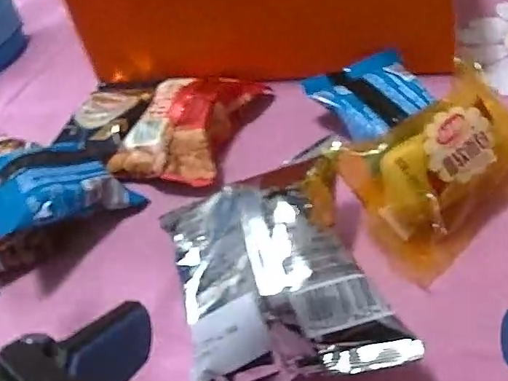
**To look directly at the blue pack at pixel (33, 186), should a person facing the camera head-on turn left or right?**
right

**Is the blue pack's pixel x-coordinate greater than half the image width?**
no

